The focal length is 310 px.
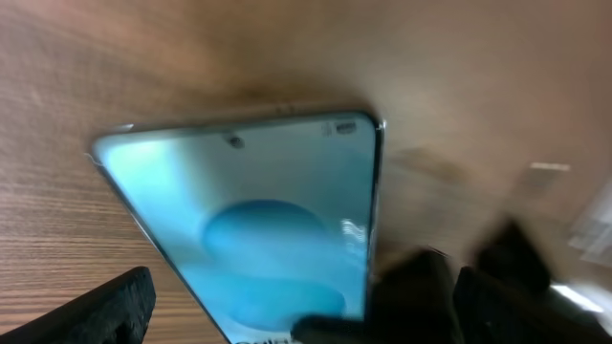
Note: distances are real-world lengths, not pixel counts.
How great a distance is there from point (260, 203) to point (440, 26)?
140 mm

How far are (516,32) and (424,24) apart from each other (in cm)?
7.3

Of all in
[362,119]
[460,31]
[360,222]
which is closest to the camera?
[362,119]

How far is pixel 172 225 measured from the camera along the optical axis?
8.3cm

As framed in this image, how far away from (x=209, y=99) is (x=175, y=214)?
65 millimetres

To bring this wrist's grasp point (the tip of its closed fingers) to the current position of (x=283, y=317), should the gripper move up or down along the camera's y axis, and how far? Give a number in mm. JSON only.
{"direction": "down", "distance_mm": 27}

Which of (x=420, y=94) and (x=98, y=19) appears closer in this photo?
(x=98, y=19)

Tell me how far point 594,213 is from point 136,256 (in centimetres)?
54.9

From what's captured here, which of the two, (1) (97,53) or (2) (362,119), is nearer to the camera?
(2) (362,119)

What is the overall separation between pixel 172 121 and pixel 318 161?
86 millimetres

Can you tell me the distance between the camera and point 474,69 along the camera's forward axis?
0.183 m

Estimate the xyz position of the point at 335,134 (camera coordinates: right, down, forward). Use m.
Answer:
(0.006, -0.008, 0.063)

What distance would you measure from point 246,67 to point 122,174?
76mm

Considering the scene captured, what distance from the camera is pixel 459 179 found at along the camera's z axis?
237 millimetres

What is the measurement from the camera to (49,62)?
0.333 feet

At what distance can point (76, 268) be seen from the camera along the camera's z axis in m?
0.144

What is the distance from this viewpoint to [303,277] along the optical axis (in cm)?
10.5

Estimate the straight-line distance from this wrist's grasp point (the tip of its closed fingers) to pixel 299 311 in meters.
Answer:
0.038

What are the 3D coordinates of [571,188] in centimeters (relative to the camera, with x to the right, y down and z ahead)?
(29.4, 1.7, 34.0)

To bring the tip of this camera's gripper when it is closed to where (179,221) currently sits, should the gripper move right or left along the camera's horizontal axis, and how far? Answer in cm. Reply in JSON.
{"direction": "left", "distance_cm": 3.2}

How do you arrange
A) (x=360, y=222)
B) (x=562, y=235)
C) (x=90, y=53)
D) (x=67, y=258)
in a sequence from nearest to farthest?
(x=360, y=222) < (x=90, y=53) < (x=67, y=258) < (x=562, y=235)

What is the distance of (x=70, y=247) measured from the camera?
138 mm

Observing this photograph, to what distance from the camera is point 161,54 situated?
0.114 metres

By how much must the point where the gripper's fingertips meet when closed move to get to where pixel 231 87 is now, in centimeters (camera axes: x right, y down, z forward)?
(-3.0, -7.0, 3.5)

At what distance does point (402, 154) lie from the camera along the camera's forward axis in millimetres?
196

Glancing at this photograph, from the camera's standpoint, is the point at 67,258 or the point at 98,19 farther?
the point at 67,258

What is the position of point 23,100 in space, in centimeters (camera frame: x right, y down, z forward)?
(-9.6, -2.5, 10.4)
